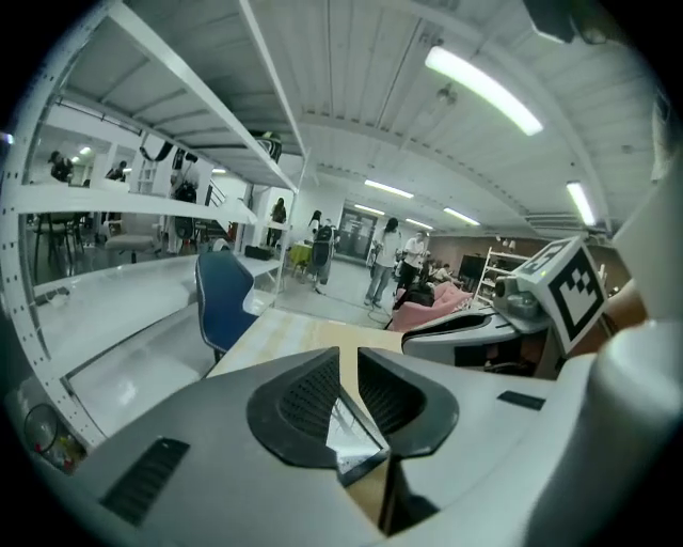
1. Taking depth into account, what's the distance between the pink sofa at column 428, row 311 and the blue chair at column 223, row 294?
around 1.64 m
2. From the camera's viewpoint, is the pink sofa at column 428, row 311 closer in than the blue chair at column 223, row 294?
no
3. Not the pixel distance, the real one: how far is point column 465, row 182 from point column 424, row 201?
around 1.66 m
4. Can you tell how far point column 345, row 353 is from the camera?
around 0.37 m
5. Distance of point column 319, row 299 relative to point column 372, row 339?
around 2.48 m
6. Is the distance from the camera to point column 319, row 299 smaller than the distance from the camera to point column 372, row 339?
no
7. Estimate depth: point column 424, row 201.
around 4.29 m
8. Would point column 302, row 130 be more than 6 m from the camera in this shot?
no
